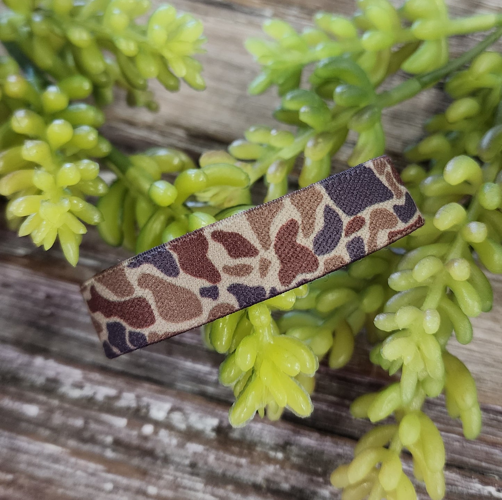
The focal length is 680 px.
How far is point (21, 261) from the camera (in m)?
0.201
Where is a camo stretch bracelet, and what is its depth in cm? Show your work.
Location: (250, 256)
Endpoints: (94, 321), (408, 194)
Size in pixels = sqrt((408 - 94)^2 + (321 - 194)^2) = 339 px
Physical size: about 7.4 cm
Distance from the camera = focal length * physical size / size in pixels = 680 * 7.4 / 339 = 14.8 cm
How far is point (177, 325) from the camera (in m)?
0.151
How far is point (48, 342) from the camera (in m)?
0.189
